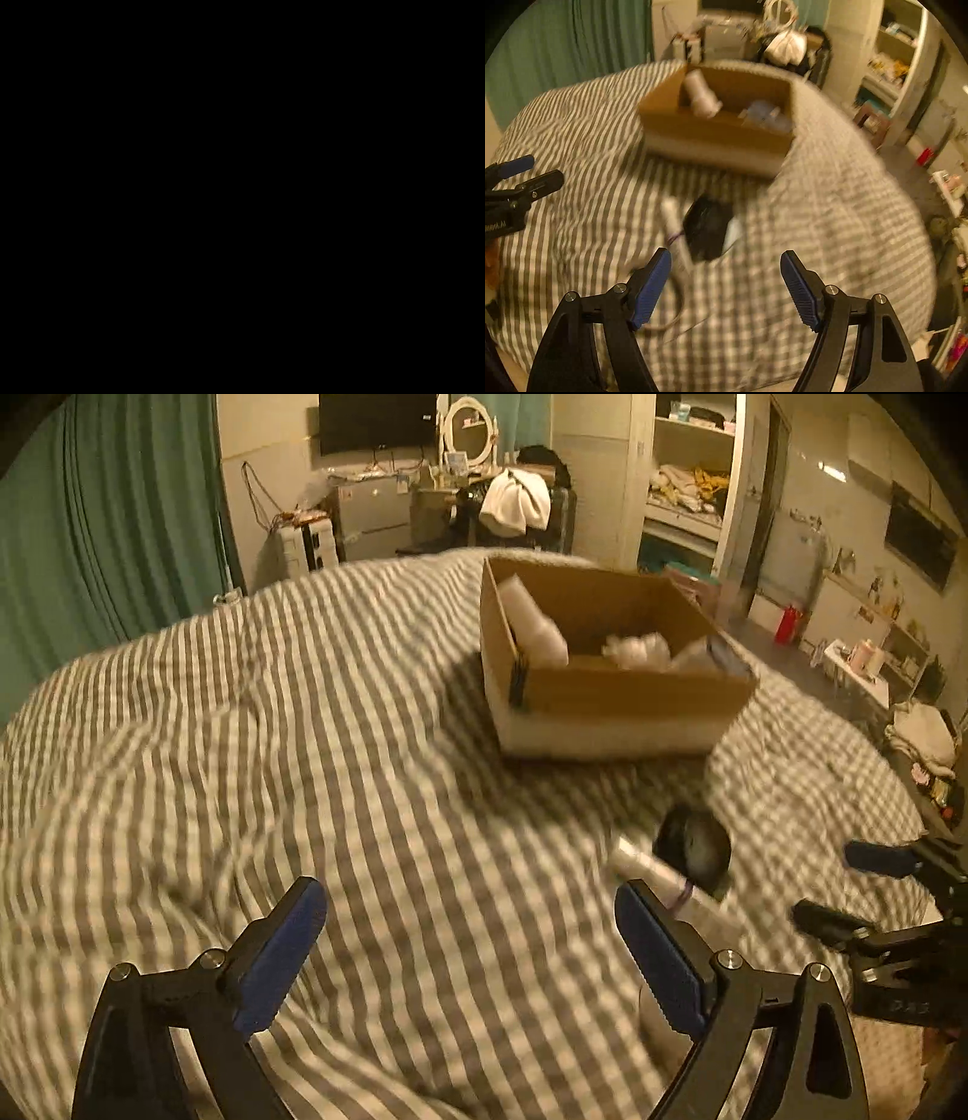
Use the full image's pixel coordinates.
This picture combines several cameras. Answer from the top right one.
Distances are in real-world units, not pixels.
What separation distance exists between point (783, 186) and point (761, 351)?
0.235 m

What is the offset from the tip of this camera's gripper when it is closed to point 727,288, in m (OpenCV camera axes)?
(0.000, 0.069, 0.081)

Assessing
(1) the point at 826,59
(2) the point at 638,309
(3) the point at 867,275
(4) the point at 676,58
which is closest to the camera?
(2) the point at 638,309

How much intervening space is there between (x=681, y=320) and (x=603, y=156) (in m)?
0.294

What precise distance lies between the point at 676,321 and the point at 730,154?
0.741 ft

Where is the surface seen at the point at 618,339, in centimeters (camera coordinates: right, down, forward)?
(-3.7, 4.7, 4.3)

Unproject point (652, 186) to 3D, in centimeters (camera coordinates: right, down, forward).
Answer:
(-10.9, -2.3, 26.1)

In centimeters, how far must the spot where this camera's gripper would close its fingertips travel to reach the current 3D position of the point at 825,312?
8.1

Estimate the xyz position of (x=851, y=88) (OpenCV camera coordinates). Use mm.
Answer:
(1643, -1506, 1688)

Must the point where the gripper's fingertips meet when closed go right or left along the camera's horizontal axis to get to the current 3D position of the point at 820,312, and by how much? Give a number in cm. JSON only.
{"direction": "right", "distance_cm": 3.8}

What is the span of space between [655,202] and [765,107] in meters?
0.194

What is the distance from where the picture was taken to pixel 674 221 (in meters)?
0.229

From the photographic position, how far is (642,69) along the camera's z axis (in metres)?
0.443

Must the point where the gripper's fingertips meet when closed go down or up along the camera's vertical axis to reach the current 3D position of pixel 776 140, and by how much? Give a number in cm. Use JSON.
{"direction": "up", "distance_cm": 11.2}

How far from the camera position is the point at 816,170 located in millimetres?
311

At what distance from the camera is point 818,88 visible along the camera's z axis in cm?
207.1

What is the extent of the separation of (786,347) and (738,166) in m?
0.255

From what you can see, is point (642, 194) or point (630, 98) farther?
point (630, 98)

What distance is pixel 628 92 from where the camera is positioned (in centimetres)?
40.1

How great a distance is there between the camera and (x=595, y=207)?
0.224 meters

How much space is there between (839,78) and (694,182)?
2.739 metres

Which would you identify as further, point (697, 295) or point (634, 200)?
point (634, 200)

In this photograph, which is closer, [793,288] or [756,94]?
[793,288]

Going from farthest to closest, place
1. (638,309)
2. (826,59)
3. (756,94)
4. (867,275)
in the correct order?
(826,59) → (756,94) → (867,275) → (638,309)

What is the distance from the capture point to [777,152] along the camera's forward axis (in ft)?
0.759

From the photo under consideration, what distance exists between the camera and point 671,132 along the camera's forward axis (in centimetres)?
23.3

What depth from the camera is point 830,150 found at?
333 millimetres
